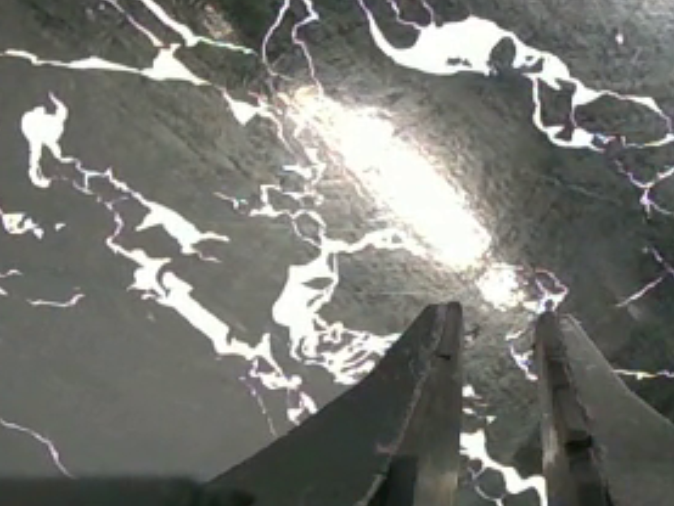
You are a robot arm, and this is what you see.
1. Find the depth of the surface at column 568, row 295.
1) 273 mm 2) 37 mm 3) 71 mm 4) 140 mm
1
2. The surface at column 242, row 485 and the surface at column 429, row 142: how much farther off is the second one?
1) 166 mm 2) 264 mm
1
3. Which of the surface at column 400, row 458 and the surface at column 434, row 203 is the camera farther from?
1) the surface at column 434, row 203 2) the surface at column 400, row 458
1
4. How far does the surface at column 407, row 135 lie from the point of view of this shot?
1) 249 mm 2) 167 mm
1
